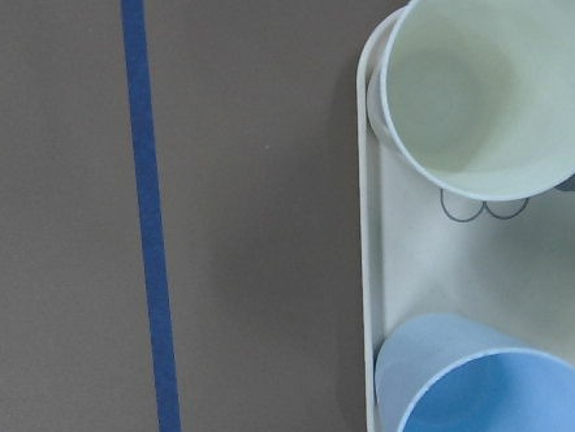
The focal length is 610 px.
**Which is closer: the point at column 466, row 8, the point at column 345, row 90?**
The point at column 466, row 8.

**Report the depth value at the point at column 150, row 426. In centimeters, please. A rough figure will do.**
28 centimeters.

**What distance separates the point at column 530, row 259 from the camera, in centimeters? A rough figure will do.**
28 centimeters.

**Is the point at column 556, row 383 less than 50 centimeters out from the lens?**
Yep.

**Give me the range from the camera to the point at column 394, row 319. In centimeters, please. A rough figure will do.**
28 centimeters.

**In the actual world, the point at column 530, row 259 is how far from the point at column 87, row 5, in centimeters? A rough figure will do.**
23 centimeters.

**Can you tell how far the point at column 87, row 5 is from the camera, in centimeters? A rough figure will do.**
26 centimeters.

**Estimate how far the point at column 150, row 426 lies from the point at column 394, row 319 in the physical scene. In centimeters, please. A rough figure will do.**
12 centimeters.

